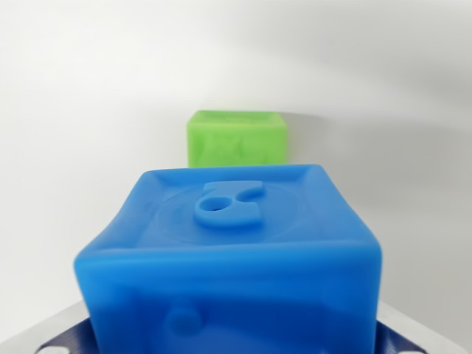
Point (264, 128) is 49 millimeters above the table.
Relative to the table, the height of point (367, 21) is 0 millimeters.
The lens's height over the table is 248 millimeters.
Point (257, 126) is 48 millimeters above the table.
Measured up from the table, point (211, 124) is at 49 millimeters.
